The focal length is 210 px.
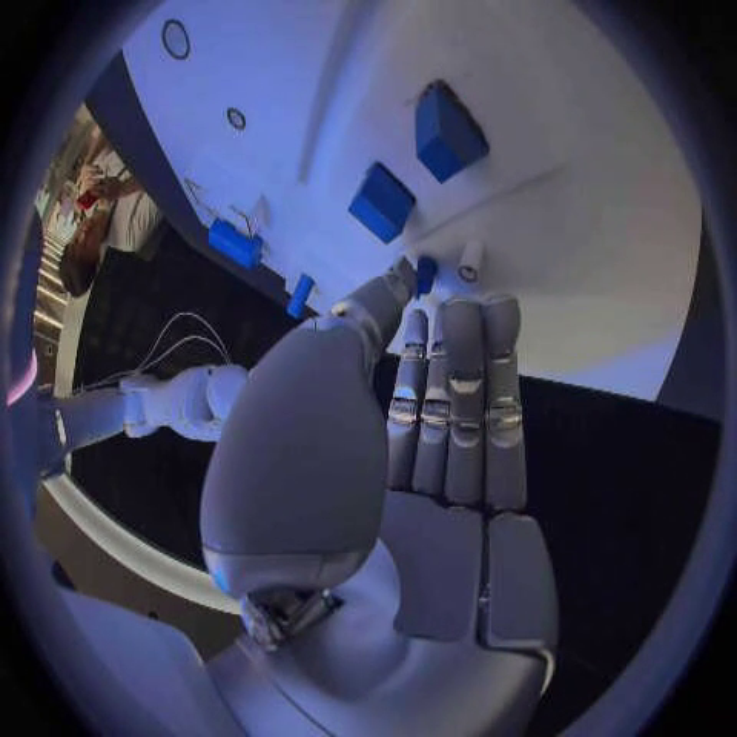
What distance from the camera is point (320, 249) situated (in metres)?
0.159

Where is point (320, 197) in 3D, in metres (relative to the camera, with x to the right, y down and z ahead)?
(-0.028, -0.081, 0.103)

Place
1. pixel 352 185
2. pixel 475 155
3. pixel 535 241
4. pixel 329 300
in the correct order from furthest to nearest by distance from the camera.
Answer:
pixel 329 300 → pixel 352 185 → pixel 535 241 → pixel 475 155

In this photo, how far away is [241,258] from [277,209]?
0.097 meters

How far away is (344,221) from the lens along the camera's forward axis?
0.375ft

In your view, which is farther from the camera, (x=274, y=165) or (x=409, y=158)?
(x=274, y=165)

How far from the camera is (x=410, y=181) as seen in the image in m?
0.067

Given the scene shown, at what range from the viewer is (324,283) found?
216mm

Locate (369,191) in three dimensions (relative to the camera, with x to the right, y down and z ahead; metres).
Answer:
(0.000, -0.053, 0.066)

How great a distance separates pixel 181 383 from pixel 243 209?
332 mm

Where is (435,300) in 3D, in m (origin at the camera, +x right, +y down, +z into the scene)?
(0.049, -0.042, 0.146)

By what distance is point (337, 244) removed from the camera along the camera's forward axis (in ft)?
0.464

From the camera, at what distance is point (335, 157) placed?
0.074m

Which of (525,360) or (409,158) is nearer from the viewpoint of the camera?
(409,158)

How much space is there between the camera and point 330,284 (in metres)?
0.209

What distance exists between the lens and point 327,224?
4.91 inches

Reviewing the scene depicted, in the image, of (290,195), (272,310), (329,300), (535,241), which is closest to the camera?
(535,241)

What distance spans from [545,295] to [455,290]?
0.187 ft

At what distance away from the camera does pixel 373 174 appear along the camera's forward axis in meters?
0.066

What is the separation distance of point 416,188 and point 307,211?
8.4cm

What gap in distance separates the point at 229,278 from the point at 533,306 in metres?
0.697

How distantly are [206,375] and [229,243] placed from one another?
0.238 metres
